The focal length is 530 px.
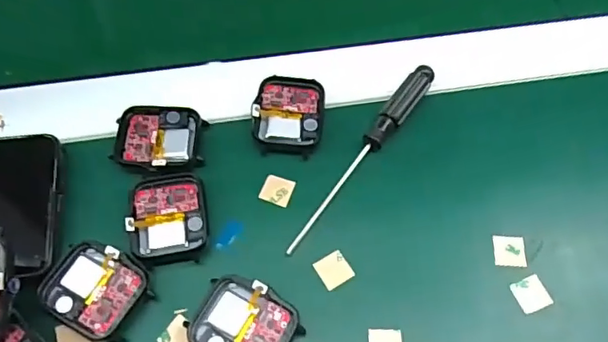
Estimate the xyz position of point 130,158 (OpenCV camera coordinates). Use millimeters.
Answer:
(-90, -6, 276)

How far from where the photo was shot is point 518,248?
0.267 metres

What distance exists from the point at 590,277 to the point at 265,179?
0.558ft

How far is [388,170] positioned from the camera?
0.926ft

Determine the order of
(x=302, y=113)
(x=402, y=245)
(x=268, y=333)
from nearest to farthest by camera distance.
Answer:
1. (x=268, y=333)
2. (x=402, y=245)
3. (x=302, y=113)

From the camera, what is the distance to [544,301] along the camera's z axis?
253mm

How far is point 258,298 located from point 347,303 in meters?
0.043

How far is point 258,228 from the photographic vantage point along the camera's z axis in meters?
0.268

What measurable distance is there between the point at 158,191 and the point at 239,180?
0.137 ft

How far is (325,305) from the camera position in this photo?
252 mm

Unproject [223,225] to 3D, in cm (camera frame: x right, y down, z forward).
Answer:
(-4.0, 2.8, 26.8)

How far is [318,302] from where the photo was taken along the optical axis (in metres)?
0.252

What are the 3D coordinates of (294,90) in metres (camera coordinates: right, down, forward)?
(-0.005, -0.045, 0.298)

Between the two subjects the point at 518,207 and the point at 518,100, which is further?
the point at 518,100

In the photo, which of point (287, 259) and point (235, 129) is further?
point (235, 129)

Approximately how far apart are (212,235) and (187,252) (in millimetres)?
15

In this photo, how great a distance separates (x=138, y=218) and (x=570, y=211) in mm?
224

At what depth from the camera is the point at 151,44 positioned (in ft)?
1.939

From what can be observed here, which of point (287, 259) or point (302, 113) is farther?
point (302, 113)

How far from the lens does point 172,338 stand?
241 mm

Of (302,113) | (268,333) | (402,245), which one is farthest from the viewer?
(302,113)

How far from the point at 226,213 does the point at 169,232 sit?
1.16 inches

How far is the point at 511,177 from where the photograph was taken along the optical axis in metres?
0.290
